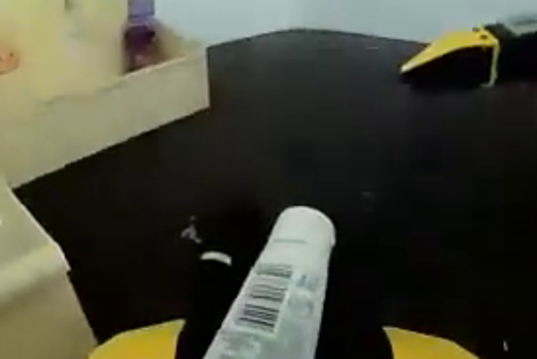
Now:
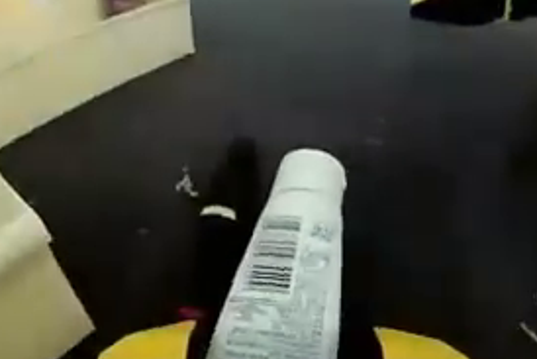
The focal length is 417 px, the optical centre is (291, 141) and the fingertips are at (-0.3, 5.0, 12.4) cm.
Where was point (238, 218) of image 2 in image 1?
[233, 264]
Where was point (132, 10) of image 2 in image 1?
[152, 65]
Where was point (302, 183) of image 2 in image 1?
[296, 236]
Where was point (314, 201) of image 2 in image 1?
[305, 253]
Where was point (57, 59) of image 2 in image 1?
[81, 106]
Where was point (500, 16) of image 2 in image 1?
[486, 82]
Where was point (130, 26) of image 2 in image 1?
[150, 79]
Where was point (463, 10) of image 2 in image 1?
[450, 77]
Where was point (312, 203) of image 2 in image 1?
[303, 255]
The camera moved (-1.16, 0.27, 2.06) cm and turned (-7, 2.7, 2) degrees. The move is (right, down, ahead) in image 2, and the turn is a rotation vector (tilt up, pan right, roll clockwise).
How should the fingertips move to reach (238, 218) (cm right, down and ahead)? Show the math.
Same point in image 1: (233, 264)
Lens distortion: small
Without the rotation = (233, 264) rotated by (7, -2.7, -2) degrees = (218, 213)
Disparity in x = 218 - 238 = -20 px
Pixels from centre = 218 - 291 = -73 px
Depth = (focal length · move right - pixels from centre · move ahead) / disparity = (417 · (-1.16) - (-73) · 2.06) / (-20) = (-483.72 - (-150.38)) / (-20) = -333.34 / (-20) = 16.7 cm
Right of the camera = (x - centre x) · depth / focal length = (238 - 291) · 16.7 / 417 = -2.1 cm
Down from the camera = (y - centre y) · depth / focal length = (218 - 141) · 16.7 / 417 = 3.1 cm
From the fingertips = (right, down, depth) - fingertips = (-2.1, 3.1, 16.7) - (-0.3, 5.0, 12.4) = (-1.8, -1.9, 4.3) cm
Between the fingers? no
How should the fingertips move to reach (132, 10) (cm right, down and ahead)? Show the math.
Same point in image 1: (152, 65)
Lens distortion: too large to triangulate
Depth by eye ≈ 28.7 cm
Right of the camera ≈ -12.0 cm
Down from the camera ≈ -9.9 cm
From the fingertips = (right, down, depth) - fingertips = (-12.0, -9.9, 28.7) - (-0.3, 5.0, 12.4) = (-11.7, -14.9, 16.3) cm
Between the fingers? no
